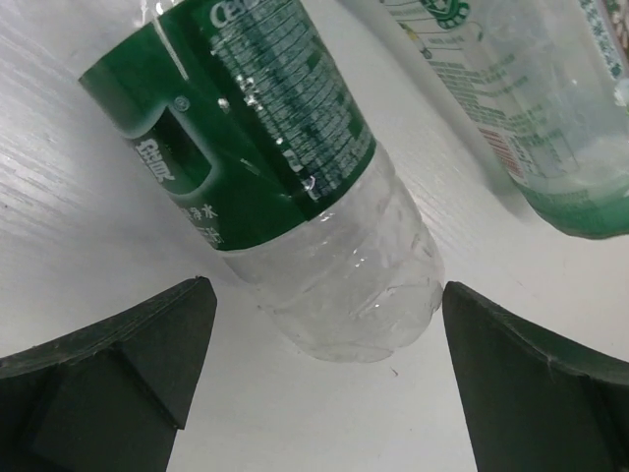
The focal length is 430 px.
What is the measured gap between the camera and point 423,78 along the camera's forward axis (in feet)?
0.58

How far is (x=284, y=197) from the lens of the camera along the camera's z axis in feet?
0.36

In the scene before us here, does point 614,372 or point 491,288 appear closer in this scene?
point 614,372

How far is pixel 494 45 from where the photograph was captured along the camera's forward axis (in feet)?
0.40

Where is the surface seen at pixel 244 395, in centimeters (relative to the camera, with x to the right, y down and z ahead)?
(-3.3, 7.6, 20.3)

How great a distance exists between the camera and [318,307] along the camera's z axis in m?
0.13

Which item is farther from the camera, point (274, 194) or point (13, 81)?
point (13, 81)

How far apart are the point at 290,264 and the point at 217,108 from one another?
4.6 cm

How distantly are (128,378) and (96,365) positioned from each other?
1.3cm

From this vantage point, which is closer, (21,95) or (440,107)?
(21,95)

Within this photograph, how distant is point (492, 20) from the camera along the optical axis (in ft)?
0.39

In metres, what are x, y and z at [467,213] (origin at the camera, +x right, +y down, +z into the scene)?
(0.076, -0.011, 0.209)

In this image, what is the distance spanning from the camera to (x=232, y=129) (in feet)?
0.34

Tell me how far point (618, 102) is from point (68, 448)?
0.17 metres

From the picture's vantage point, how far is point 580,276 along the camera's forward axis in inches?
10.04

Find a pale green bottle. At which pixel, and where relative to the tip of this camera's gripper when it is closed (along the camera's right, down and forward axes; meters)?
[557, 118], offset (0.076, -0.057, -0.013)

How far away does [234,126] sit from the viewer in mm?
102

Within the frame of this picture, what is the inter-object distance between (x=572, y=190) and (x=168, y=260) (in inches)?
6.18

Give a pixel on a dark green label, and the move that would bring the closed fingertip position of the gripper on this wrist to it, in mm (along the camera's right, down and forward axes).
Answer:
(253, 129), offset (-19, -44, -46)
